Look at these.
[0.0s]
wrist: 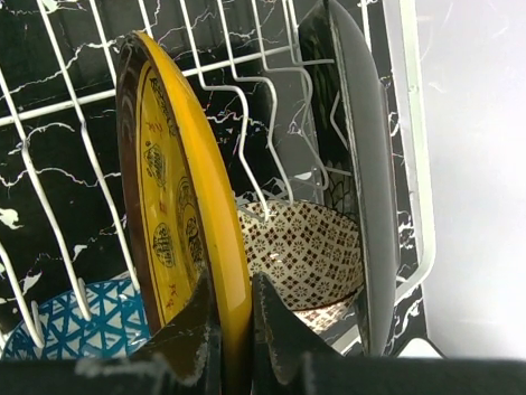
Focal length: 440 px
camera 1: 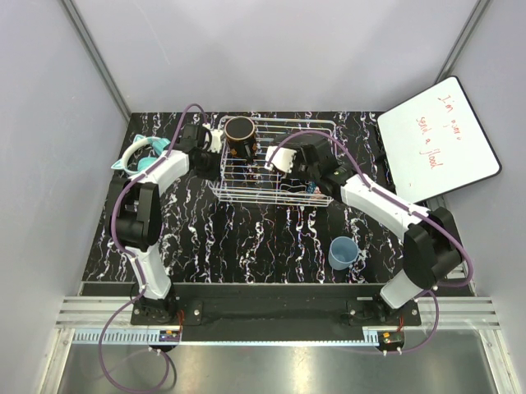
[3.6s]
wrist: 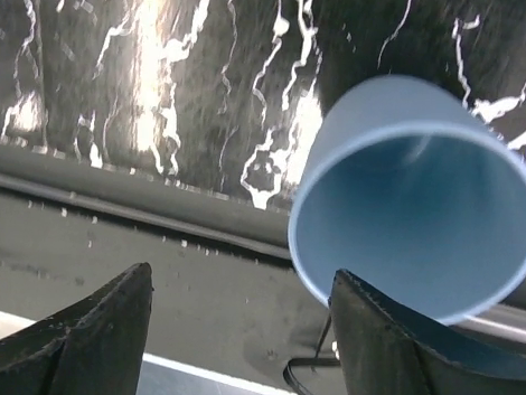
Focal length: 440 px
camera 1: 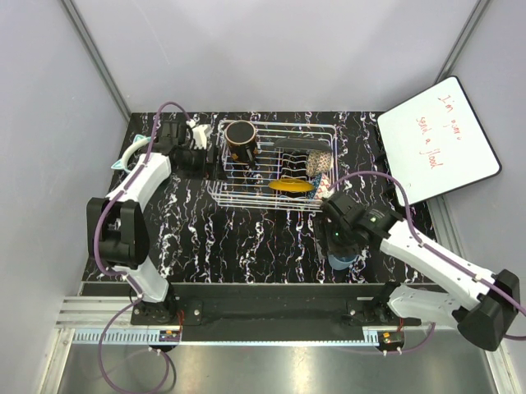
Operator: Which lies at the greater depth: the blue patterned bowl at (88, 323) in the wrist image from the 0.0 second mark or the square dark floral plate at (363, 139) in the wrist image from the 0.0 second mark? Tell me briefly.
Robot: The blue patterned bowl is the farther one.
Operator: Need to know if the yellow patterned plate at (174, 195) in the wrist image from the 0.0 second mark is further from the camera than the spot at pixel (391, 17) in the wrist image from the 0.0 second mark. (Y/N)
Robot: N
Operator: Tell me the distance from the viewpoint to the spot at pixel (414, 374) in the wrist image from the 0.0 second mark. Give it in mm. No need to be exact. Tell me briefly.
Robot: 33 millimetres.
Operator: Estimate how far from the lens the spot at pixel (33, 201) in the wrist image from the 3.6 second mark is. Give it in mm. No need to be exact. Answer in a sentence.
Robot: The spot at pixel (33, 201) in the wrist image from the 3.6 second mark sits about 291 millimetres away.
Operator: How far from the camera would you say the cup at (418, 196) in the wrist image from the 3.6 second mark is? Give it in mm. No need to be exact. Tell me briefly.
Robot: That's 209 millimetres.
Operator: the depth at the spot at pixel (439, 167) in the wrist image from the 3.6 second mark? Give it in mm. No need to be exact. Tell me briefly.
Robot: Somewhere near 213 millimetres.
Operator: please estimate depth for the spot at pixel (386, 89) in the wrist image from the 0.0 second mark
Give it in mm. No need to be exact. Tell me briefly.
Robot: 492 millimetres or so.
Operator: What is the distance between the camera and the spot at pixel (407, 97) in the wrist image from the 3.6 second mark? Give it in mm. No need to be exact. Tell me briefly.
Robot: 161 millimetres.
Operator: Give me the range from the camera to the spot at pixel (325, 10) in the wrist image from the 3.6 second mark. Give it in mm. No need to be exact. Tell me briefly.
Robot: Approximately 211 millimetres.
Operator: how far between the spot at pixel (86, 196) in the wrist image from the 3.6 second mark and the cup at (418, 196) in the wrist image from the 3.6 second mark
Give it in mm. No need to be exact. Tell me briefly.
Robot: My estimate is 206 millimetres.
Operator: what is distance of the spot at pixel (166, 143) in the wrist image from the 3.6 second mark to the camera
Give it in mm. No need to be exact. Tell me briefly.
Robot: Roughly 256 millimetres.
